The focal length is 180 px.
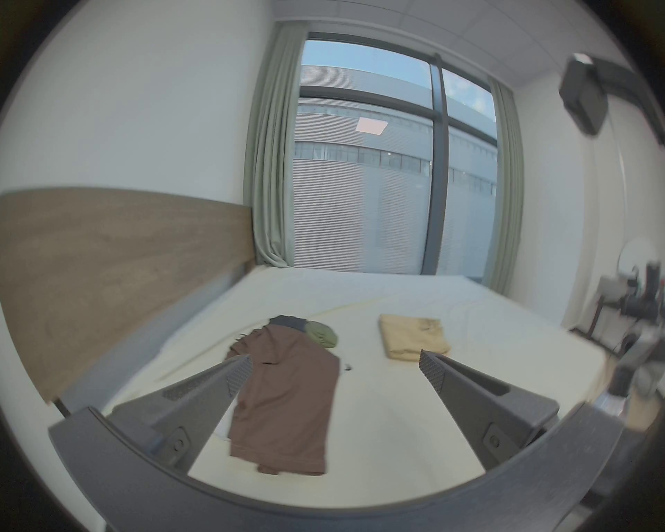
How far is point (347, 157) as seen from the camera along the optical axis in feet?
4.605

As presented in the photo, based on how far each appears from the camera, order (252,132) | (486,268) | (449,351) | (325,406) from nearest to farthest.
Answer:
(325,406) → (449,351) → (252,132) → (486,268)

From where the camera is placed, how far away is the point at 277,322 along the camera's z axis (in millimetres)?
583

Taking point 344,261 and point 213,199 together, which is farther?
point 344,261

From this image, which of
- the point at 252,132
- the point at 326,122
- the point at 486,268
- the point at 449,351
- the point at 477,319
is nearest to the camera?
the point at 449,351

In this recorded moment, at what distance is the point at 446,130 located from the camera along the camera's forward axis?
1263 millimetres

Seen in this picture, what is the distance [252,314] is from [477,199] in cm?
220.1

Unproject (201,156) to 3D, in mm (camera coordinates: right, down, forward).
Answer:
(-633, -535, 660)

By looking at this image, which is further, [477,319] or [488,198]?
[488,198]

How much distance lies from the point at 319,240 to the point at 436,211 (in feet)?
3.683

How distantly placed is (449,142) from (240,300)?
7.262 feet

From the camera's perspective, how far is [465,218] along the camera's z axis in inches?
60.09

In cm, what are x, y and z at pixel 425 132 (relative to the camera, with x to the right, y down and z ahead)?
(91.9, -131.7, 138.7)

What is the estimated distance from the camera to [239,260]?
3.584 feet

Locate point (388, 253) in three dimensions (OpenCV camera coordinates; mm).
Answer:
(527, -122, 1646)

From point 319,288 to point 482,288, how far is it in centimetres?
135.1

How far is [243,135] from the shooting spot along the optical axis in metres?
1.049

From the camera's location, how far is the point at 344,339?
1.993 ft

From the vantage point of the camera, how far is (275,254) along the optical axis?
1378 mm

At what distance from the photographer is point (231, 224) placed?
984mm

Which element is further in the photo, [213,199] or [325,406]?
[213,199]

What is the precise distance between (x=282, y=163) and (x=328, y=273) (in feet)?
2.969

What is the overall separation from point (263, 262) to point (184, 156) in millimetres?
935
